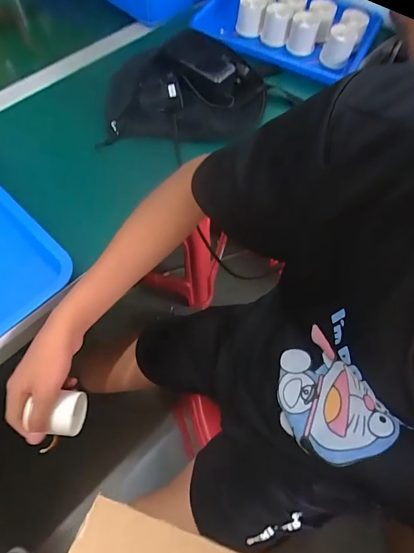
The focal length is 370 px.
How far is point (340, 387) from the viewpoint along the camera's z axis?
44.5 cm

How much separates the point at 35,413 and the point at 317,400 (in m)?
0.343

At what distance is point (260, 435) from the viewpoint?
0.561 m

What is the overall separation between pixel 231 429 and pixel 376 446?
25.7cm

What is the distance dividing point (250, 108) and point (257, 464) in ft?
1.924

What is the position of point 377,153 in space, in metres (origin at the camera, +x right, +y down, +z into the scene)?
(0.112, -0.081, 0.245)

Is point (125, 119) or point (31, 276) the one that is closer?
point (31, 276)

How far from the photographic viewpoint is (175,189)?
467 mm

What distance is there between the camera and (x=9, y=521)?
1060 millimetres

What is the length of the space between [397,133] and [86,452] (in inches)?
50.07

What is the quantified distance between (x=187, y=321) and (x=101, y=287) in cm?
26.5

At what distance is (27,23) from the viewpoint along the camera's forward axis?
1.342 meters

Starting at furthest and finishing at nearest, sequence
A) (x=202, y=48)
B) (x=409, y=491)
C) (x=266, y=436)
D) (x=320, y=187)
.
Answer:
(x=202, y=48) > (x=266, y=436) > (x=409, y=491) > (x=320, y=187)

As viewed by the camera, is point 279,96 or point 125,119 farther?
point 279,96

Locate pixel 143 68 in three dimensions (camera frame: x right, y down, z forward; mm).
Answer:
(-108, -352, 631)

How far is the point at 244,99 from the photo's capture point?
653 mm

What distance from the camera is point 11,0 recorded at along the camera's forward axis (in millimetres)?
1165

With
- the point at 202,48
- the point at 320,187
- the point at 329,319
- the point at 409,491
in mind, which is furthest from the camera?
the point at 202,48

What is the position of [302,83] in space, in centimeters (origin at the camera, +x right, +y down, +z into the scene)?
(17.5, -35.4, 68.1)

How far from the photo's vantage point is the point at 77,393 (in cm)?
46.6

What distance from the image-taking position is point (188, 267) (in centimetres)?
110.9

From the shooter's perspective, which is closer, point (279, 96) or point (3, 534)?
point (279, 96)

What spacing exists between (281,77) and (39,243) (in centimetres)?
52.0
